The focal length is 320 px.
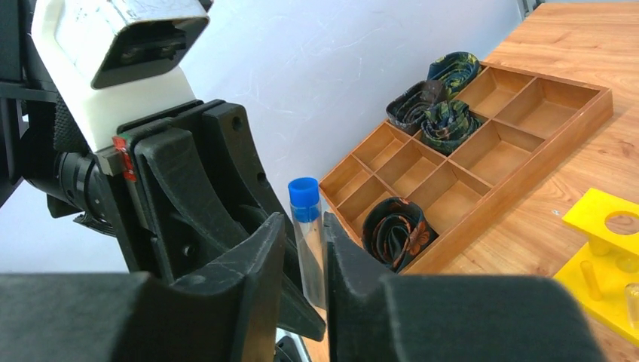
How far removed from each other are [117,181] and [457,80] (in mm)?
545

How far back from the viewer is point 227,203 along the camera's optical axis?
175mm

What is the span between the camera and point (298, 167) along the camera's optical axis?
612 millimetres

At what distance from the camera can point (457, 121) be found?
45.9cm

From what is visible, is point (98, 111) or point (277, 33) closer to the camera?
point (98, 111)

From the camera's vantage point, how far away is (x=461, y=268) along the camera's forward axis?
399 millimetres

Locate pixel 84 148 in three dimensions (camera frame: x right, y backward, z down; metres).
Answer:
(-0.131, -0.181, -0.017)

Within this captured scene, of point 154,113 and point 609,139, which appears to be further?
point 609,139

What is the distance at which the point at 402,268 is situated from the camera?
1.287 feet

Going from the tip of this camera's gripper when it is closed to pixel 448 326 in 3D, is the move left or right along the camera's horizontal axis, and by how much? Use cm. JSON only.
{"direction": "right", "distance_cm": 1.8}

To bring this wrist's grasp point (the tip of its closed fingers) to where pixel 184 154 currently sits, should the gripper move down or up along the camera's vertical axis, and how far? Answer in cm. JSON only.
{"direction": "up", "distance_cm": 3.0}

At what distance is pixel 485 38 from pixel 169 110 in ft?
2.206

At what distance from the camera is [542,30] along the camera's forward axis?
21.77 inches

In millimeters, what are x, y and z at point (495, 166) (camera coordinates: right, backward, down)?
(250, -451, -18)

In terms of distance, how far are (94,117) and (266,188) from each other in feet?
0.271

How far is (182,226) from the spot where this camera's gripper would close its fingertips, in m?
0.058

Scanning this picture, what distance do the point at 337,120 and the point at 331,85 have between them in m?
0.065

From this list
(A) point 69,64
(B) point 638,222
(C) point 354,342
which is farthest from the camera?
(B) point 638,222

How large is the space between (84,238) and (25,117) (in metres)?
0.412

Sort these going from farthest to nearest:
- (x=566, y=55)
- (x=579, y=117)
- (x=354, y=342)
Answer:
(x=566, y=55) > (x=579, y=117) > (x=354, y=342)

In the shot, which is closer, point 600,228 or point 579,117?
point 600,228

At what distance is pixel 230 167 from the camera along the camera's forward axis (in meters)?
0.163

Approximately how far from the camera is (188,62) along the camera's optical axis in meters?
0.472

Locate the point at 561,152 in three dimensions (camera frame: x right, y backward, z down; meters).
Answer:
(0.300, -0.392, -0.032)

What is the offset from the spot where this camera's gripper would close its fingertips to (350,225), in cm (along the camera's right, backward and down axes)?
(6.3, -39.5, 5.8)

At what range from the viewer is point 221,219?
0.490 feet

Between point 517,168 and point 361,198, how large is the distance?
0.231 metres
